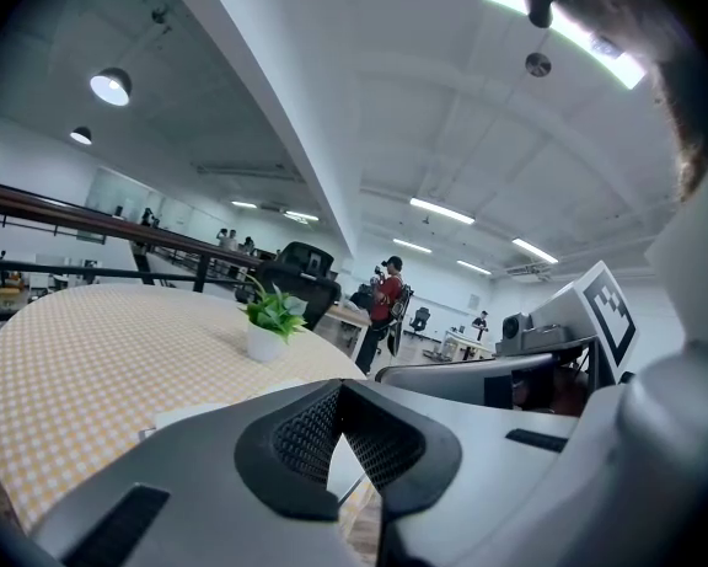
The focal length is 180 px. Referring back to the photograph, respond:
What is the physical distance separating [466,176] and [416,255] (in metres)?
2.987

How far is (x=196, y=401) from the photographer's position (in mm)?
213

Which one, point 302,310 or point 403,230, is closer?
point 302,310

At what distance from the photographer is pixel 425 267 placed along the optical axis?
5.649 meters

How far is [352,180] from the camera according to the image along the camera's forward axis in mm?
3348

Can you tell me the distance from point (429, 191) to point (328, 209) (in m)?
2.322

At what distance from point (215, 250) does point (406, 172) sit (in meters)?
3.640

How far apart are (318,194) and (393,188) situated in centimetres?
227.1

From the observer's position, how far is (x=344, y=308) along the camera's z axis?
86.96 inches

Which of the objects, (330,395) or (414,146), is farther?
(414,146)

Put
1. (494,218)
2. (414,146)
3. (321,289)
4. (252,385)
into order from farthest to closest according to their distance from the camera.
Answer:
(494,218)
(414,146)
(321,289)
(252,385)

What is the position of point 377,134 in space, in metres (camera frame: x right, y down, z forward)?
(0.424, -2.453, 2.597)

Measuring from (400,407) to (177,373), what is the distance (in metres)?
0.410

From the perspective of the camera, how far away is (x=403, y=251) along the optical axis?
5.676m

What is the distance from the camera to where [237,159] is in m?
3.414

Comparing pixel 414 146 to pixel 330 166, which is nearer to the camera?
pixel 330 166

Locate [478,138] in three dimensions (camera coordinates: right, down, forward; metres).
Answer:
(1.838, -2.103, 2.038)

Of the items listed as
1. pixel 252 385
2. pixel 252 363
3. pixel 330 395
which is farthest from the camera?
pixel 252 363

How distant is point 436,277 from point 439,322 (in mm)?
1431

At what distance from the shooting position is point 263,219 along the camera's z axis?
515.6cm

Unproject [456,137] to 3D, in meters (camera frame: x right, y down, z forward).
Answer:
(1.557, -2.180, 2.188)

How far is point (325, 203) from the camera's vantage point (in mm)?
2761

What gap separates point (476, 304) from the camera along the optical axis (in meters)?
5.539
